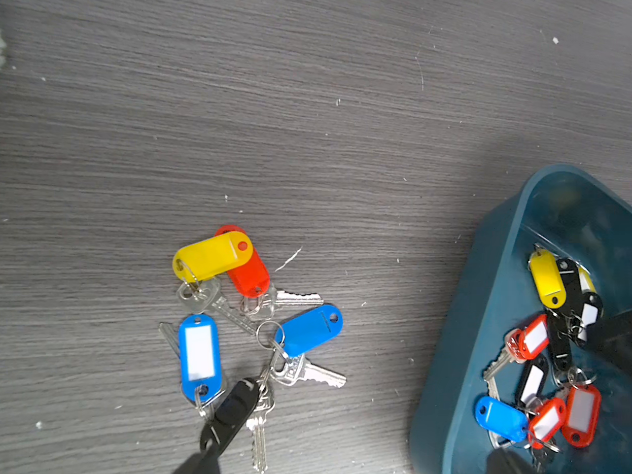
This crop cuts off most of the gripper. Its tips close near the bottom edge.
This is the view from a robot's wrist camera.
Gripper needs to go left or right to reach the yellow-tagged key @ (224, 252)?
Left.
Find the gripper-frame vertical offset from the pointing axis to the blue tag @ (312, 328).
4.3 centimeters down.
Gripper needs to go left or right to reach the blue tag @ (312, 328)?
Left.
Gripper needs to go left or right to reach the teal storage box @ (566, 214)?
Right.
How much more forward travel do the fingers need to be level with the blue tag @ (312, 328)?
~13.0 centimeters.
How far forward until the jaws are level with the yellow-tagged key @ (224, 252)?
~13.7 centimeters.
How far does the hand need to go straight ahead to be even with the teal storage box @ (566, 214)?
~20.3 centimeters.
